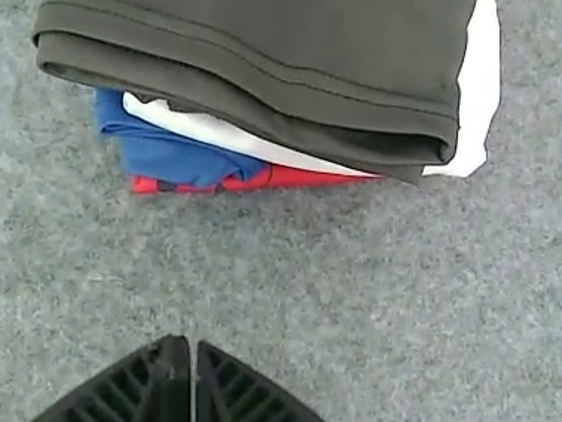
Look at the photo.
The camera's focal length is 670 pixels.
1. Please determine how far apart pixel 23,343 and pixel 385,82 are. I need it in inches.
Estimated: 6.9 in.
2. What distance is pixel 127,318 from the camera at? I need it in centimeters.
Looks like 27.6 cm.
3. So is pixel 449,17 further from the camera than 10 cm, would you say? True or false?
true
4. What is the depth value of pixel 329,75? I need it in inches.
Around 9.5 in.
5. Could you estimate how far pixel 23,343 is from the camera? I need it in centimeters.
The camera is 26.5 cm from pixel 23,343.
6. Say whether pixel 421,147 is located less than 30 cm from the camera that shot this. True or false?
true
